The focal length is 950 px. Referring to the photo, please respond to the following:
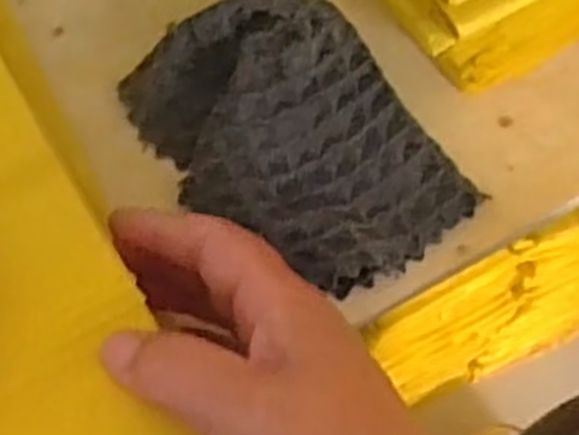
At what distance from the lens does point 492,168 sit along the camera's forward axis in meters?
0.41

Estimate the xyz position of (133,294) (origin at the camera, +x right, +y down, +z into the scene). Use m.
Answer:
(-0.048, 0.024, 0.293)

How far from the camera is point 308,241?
0.37 meters

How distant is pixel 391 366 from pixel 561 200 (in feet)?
1.02

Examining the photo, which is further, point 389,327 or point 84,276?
point 389,327

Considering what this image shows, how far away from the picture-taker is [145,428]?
0.28m

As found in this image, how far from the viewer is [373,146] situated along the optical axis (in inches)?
15.77

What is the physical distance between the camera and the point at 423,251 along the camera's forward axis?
0.39m

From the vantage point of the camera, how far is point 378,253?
372 millimetres

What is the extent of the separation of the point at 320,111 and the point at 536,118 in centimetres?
9.6

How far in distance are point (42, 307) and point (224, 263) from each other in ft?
0.19

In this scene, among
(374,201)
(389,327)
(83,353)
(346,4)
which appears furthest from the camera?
(389,327)

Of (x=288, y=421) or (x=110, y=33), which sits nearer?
(x=288, y=421)

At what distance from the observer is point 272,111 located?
0.40 metres

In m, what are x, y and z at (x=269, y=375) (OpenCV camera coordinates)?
(-0.006, 0.043, 0.261)

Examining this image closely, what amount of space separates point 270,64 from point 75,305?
0.524ft

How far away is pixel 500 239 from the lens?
1.296 ft

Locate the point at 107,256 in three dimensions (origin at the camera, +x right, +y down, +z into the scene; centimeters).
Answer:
(-5.7, 1.2, 29.6)

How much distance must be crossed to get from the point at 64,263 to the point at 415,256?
0.495ft

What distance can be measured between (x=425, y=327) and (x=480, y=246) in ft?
0.94

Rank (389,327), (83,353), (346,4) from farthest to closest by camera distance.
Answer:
(389,327) > (346,4) > (83,353)

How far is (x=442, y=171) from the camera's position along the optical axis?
15.58 inches

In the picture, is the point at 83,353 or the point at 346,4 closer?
the point at 83,353
